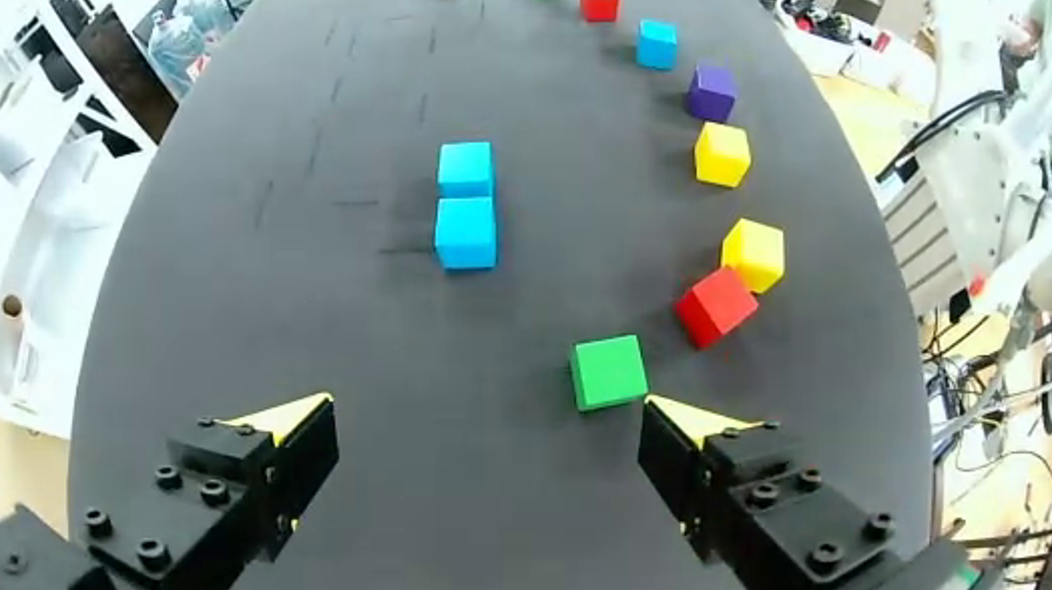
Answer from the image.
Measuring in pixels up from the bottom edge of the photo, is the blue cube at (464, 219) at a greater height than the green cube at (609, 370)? yes
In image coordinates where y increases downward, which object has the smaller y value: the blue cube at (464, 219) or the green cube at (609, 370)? the blue cube
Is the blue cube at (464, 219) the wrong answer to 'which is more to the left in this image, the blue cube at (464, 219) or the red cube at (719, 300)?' no
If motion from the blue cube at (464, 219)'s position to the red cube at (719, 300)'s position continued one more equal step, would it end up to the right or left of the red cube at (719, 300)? right
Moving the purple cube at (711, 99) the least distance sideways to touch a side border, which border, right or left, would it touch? right
